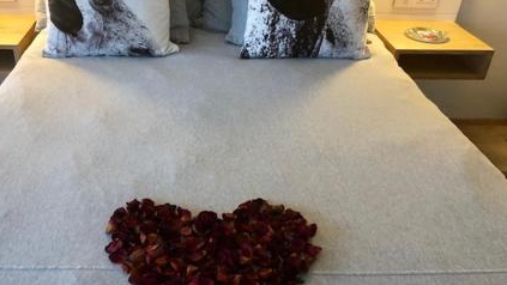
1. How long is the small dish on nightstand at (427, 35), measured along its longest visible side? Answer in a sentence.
In real life, the small dish on nightstand at (427, 35) is about 0.17m long.
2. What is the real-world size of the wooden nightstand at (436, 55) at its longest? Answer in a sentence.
The length of the wooden nightstand at (436, 55) is about 0.45m.
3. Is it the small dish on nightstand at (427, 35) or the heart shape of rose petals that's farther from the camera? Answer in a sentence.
In this photo, of the small dish on nightstand at (427, 35) and the heart shape of rose petals, the more distant one is the small dish on nightstand.
